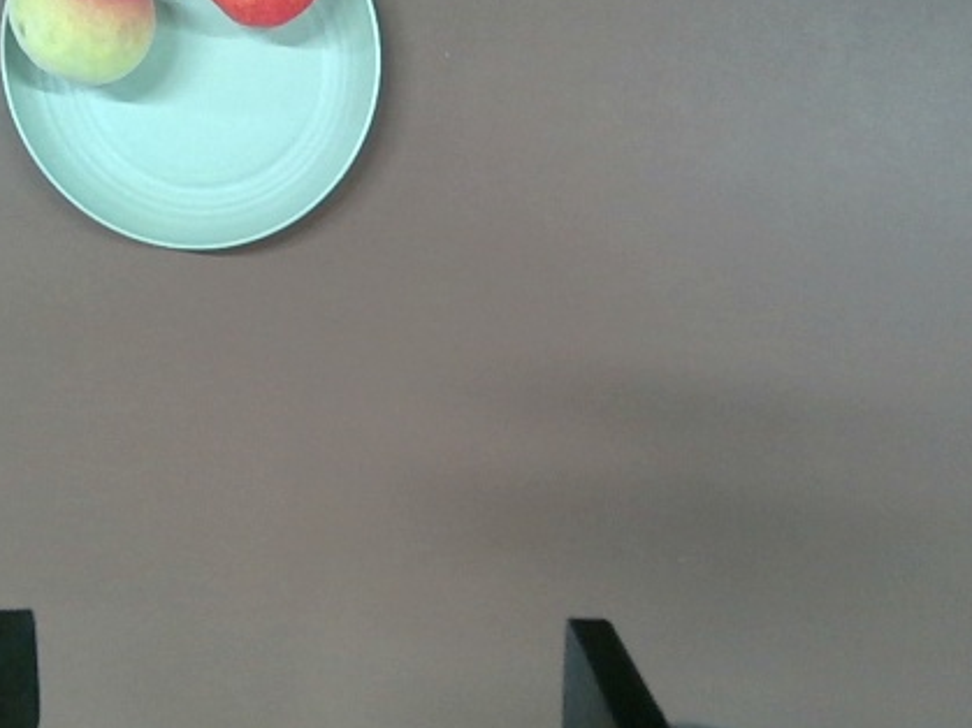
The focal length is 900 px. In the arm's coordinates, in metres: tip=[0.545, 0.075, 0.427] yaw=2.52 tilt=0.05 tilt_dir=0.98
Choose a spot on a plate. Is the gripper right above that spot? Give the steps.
Plate: at (235, 128)
Where the gripper would land: (343, 292)
Offset right in the image ≈ -0.066 m
Offset up in the image ≈ 0.104 m
Image right, in the arm's axes = (cos(yaw), sin(yaw)) = (cos(2.52), sin(2.52)) = (-0.813, 0.582)
Image up, in the arm's axes = (-sin(yaw), cos(yaw)) = (-0.582, -0.813)
Move = offset right × image right + offset up × image up = -0.066 × (-0.813, 0.582) + 0.104 × (-0.582, -0.813) = (-0.007, -0.123) m
Goal = tip + move = (0.545, 0.075) + (-0.007, -0.123) = (0.538, -0.048) m
Length of the move = √((-0.007)² + (-0.123)²) = 0.123 m
Lined up (within 0.02 m)? 0.123 ≥ 0.02, so no
